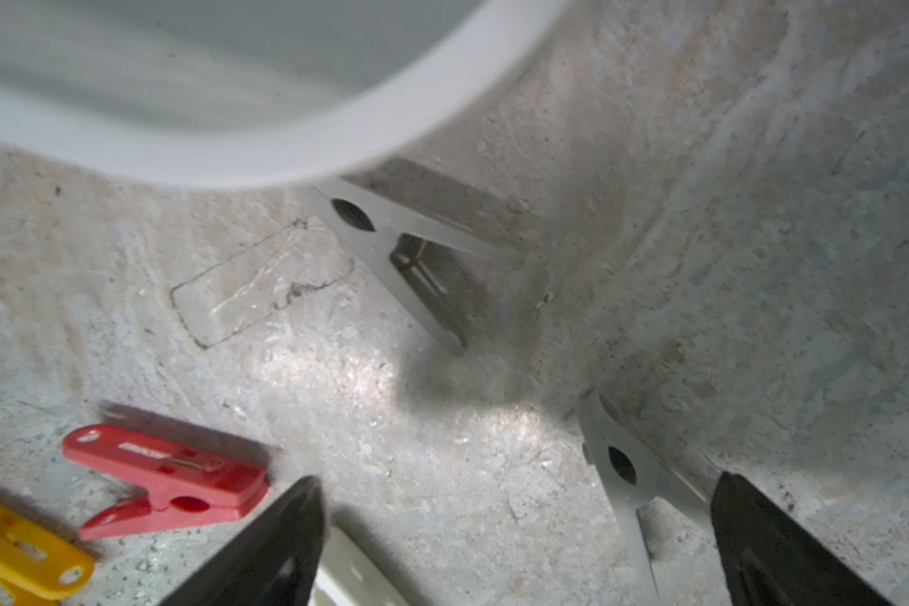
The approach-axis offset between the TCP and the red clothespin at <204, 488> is 0.5 inches.
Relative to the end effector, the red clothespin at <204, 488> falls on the left.
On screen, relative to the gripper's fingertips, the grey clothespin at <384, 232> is higher.
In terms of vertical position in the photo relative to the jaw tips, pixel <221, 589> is further down.
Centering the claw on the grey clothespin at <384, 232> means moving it 1.3 inches left and 1.8 inches up.
